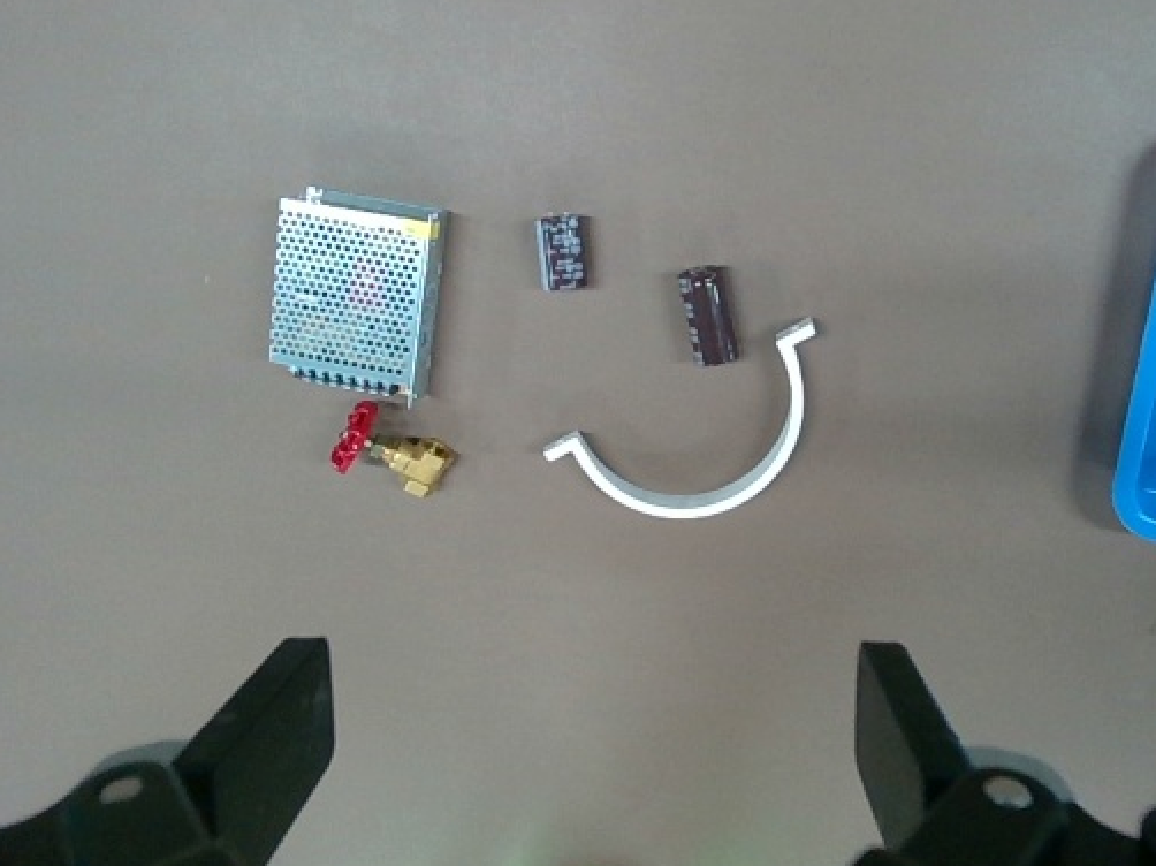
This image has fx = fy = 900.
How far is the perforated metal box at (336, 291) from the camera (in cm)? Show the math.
True size ≈ 10.6 cm
Opposite edges: (274, 283), (436, 304)
Size in the image = √((436 - 274)² + (304 - 283)²) = 163 px
Distance = focal length · true size / size in the image = 900 · 10.6 / 163 = 58.5 cm
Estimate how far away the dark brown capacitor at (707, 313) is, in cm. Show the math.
True size ≈ 6.2 cm
Opposite edges: (700, 268), (717, 364)
Size in the image = √((717 - 700)² + (364 - 268)²) = 97 px
Distance = focal length · true size / size in the image = 900 · 6.2 / 97 = 57.5 cm
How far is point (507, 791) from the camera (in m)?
0.684
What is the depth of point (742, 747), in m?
0.662
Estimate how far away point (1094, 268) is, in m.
0.574
